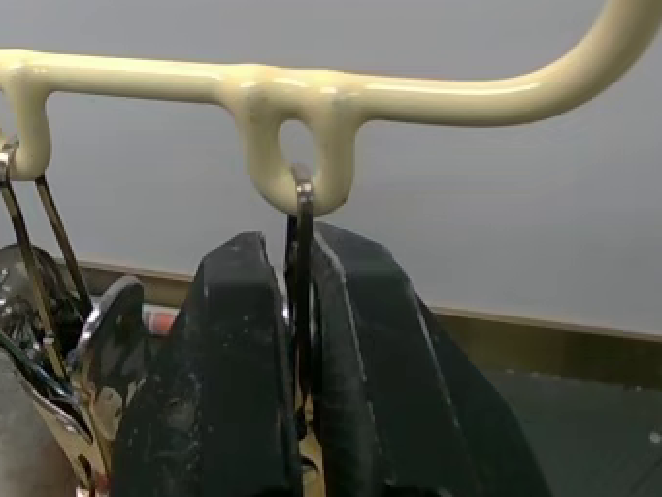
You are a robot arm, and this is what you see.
farther from camera: the end clip located at 297,218 than the point at 274,317? Reply YES or NO. -> YES
Tell me how far into the scene the point at 657,447 sits, measured from the camera. Use centimetres. -> 108 cm
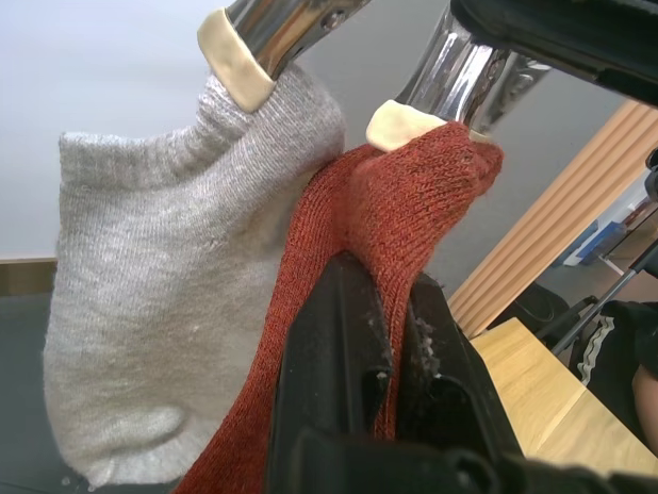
farther from camera: the point at 292,141 than the rust-red sock located at 396,201? Reply YES or NO. -> YES
Tell me how far into the scene the hanging grey sock located at 151,308 sits, measured from the camera. Use centimetres. -> 11 cm
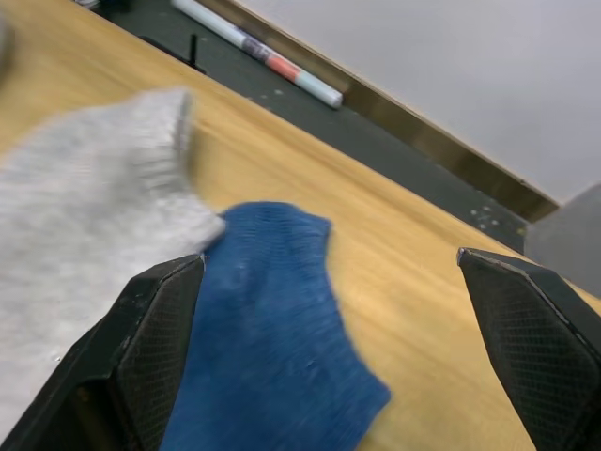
farther from camera: the point at 554,199 than the blue sock located at 272,330? Reply YES or NO. -> YES
Tell me how far into the scene the point at 499,165 sits, measured from the camera. Use centimetres. -> 100 cm
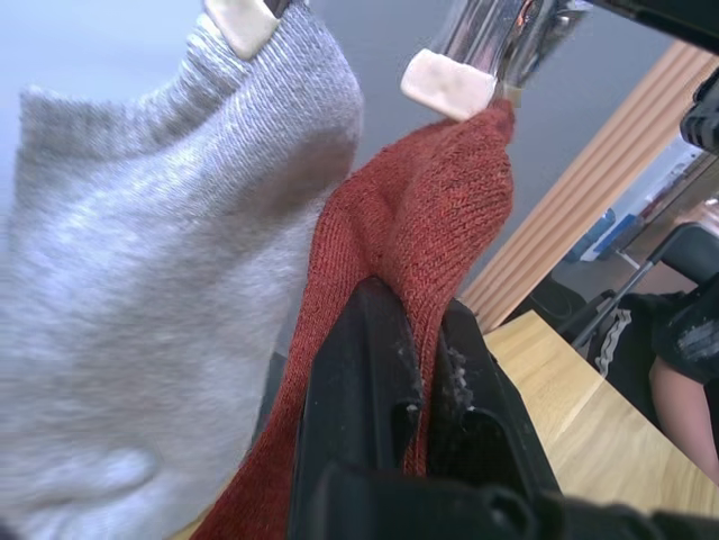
farther from camera: the seated person located at 674,371 than the rust-red ankle sock located at 393,236? Reply YES or NO. -> YES
Tell me how far into the scene the point at 615,467 sits, measured from the camera. Use centimetres. -> 35 cm
